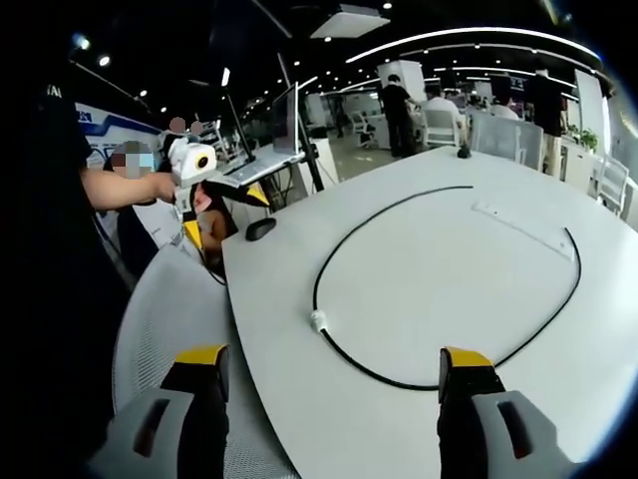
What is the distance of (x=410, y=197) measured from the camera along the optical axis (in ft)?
1.744

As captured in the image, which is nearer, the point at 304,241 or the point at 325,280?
the point at 325,280

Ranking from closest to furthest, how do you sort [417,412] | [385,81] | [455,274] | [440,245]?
[417,412] < [455,274] < [440,245] < [385,81]

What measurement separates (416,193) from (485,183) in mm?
262

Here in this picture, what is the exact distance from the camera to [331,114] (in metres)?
4.865

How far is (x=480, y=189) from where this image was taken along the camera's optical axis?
484 millimetres

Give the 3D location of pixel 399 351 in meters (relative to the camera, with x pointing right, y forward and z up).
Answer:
(0.088, 0.225, -0.126)

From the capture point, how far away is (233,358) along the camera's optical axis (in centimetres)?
28.4

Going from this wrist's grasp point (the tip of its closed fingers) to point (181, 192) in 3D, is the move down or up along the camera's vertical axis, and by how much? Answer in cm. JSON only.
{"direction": "up", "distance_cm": 14.9}

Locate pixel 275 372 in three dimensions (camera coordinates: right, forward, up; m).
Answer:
(-0.068, 0.239, -0.164)

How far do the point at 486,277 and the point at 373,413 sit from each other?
259 millimetres

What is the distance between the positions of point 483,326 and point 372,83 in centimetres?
603.3

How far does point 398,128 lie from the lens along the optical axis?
112.64 inches

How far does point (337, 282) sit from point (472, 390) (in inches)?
11.75

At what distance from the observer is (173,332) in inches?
9.45

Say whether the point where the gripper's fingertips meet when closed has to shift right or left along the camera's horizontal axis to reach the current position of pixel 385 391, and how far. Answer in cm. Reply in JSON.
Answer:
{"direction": "right", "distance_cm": 6.1}

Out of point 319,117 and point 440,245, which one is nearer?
point 440,245

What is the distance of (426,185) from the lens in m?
0.570

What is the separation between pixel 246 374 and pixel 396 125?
3.586 metres

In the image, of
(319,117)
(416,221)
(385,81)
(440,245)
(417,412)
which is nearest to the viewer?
(417,412)

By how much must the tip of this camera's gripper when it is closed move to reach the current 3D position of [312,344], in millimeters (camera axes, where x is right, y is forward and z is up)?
(-24, 140, -69)

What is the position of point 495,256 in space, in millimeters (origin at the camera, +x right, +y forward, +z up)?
(301, 288, -16)

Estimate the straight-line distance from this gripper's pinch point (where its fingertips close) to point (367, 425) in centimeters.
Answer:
13.5

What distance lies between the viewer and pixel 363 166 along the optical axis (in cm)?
316.0

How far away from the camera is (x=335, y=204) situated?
0.596m

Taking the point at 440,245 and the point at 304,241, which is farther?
the point at 304,241

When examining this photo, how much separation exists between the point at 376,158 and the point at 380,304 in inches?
139.30
